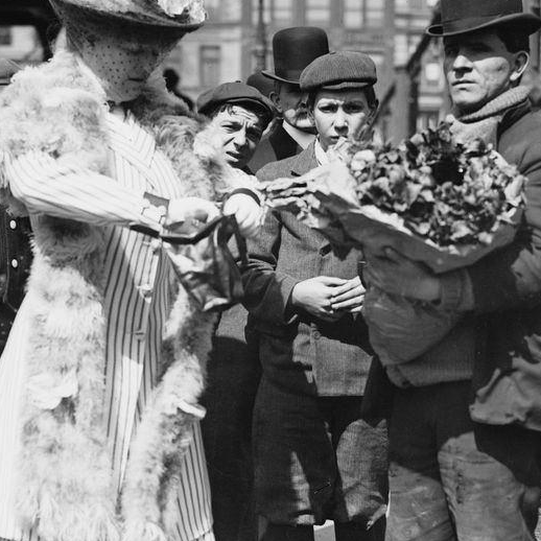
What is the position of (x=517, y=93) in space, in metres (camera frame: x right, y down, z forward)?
(0.69, -0.49, 3.19)

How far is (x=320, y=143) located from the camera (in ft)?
14.4

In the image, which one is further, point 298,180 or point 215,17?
point 215,17

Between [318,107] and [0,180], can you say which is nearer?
[0,180]

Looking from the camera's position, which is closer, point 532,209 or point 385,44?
point 532,209

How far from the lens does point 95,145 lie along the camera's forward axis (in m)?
2.95

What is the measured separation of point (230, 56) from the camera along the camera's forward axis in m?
62.0

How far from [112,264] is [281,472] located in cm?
132

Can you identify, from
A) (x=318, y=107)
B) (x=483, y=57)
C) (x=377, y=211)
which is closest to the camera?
(x=377, y=211)

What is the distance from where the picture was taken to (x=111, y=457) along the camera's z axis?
9.82 ft

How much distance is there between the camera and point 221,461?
176 inches

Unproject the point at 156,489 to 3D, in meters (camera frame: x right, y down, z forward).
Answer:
(-0.30, 0.57, 2.99)

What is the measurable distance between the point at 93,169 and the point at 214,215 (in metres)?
0.33

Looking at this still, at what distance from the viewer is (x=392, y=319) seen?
297 centimetres

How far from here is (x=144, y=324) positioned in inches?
122

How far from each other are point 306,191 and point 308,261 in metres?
1.16

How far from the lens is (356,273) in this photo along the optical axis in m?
4.08

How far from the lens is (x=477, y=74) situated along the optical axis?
10.6ft

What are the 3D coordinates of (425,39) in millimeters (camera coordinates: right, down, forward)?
(1650, -2461, 12187)

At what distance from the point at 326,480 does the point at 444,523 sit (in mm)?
949

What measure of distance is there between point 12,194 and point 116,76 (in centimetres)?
44

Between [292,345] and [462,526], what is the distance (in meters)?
1.24

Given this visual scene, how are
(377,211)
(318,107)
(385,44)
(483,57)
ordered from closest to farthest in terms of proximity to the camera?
(377,211) < (483,57) < (318,107) < (385,44)
